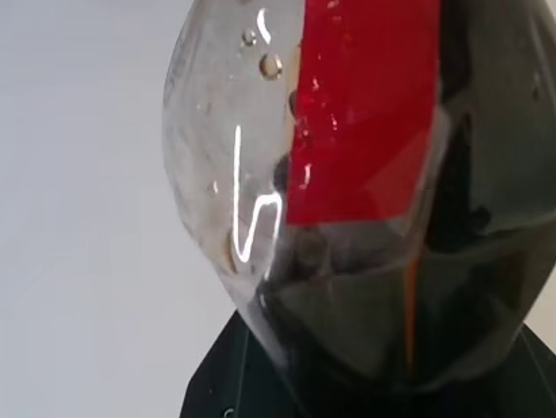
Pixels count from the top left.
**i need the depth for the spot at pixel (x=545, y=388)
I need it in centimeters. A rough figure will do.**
7 cm

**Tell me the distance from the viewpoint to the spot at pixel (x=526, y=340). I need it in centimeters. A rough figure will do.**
7 cm

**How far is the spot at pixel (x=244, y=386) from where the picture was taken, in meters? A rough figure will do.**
0.07 m

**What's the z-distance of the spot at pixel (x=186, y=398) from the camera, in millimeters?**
67 mm

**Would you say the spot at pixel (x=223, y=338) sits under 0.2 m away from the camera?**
yes

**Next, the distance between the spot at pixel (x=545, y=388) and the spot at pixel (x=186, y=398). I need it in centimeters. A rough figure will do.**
5 cm

